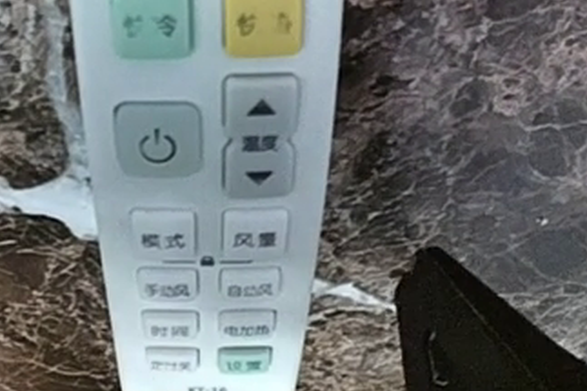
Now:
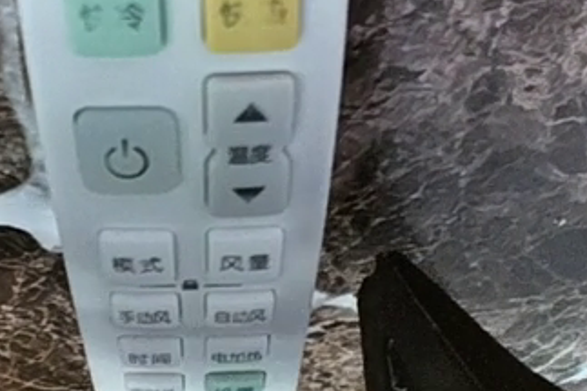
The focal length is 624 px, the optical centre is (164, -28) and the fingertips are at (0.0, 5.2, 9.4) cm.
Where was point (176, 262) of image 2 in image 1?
[196, 238]
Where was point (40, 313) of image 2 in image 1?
[68, 299]
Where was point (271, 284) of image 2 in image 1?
[277, 261]
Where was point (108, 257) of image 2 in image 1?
[138, 233]
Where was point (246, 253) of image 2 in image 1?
[256, 231]
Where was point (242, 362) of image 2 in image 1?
[251, 336]
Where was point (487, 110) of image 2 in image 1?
[471, 115]
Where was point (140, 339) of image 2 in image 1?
[162, 311]
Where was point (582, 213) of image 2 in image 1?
[563, 214]
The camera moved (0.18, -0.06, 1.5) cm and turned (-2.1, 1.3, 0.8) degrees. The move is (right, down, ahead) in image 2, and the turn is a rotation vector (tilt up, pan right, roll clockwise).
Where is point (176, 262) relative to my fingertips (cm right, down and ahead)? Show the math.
Same point in image 1: (196, 238)
Lens distortion: noticeable, but triangulation still works here
With the camera's turn undone = (196, 238) rotated by (2.1, -1.3, -0.8) degrees = (185, 211)
Shift in y = 211 - 262 = -51 px
Pixels from centre = 211 - (-28) = 239 px
Depth = (focal length · move down - pixels from centre · move ahead) / shift = (624 · (-0.06) - 239 · 1.5) / (-51) = (-37.44 - 358.5) / (-51) = -395.94 / (-51) = 7.8 cm
Right of the camera ≈ 0.2 cm
Down from the camera ≈ 3.9 cm
Offset = (right, down, depth) - fingertips = (0.2, 3.9, 7.8) - (0.0, 5.2, 9.4) = (0.2, -1.3, -1.6) cm
Between the fingers? no
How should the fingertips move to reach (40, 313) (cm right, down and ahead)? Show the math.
Same point in image 1: (68, 299)
Lens distortion: too large to triangulate
Depth ≈ 11.0 cm
Right of the camera ≈ -2.5 cm
Down from the camera ≈ 6.8 cm
Offset = (right, down, depth) - fingertips = (-2.5, 6.8, 11.0) - (0.0, 5.2, 9.4) = (-2.5, 1.6, 1.6) cm
Between the fingers? no
